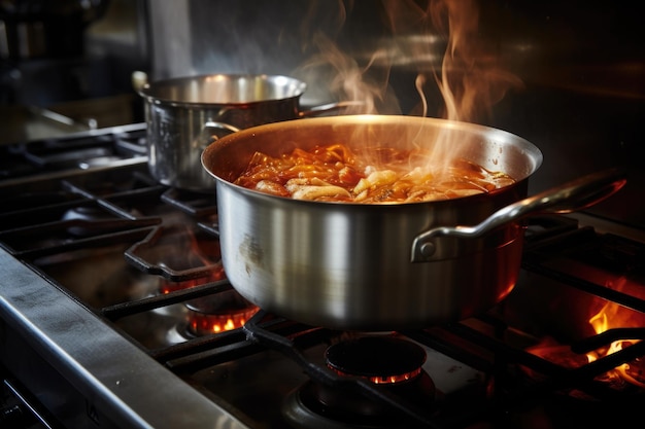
approx. length of the burner cap at (x=375, y=357): 8 centimeters.
distance from the burner cap at (x=375, y=357) to the stainless steel pot at (x=381, y=239): 13 centimeters.
measured distance the simmering stew at (x=366, y=175) to the smaller pot in background at (x=209, y=117): 22 centimeters.
nearest to cam (the pot handle at (x=529, y=208)|the smaller pot in background at (x=209, y=117)): The pot handle.
depth reading for the simmering stew at (x=366, y=175): 105 centimeters.
